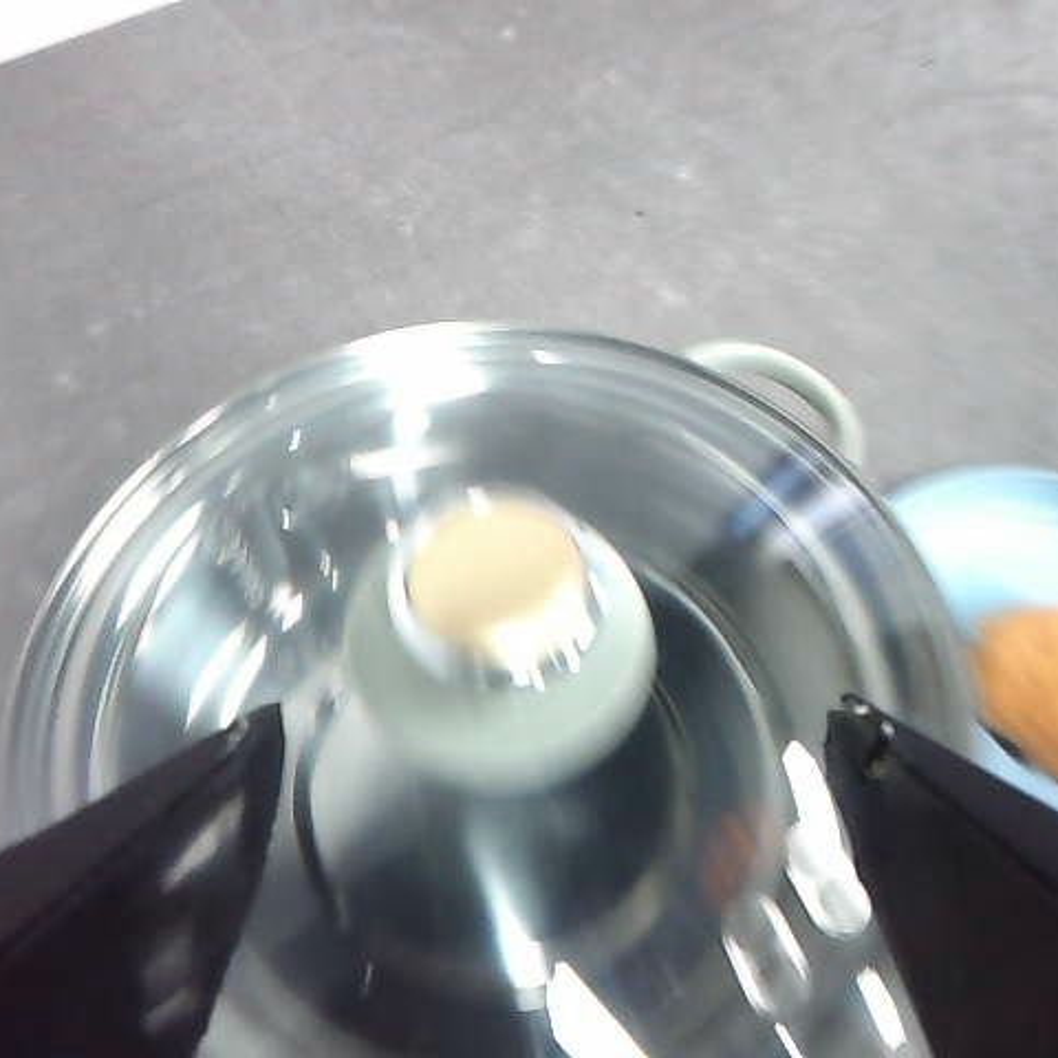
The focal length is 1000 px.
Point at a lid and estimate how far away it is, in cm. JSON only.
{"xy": [556, 596], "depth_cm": 21.3}
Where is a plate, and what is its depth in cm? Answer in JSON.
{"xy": [1008, 538], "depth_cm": 44.5}
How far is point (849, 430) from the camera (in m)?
0.326
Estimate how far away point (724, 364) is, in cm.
34.2
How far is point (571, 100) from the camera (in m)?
0.591
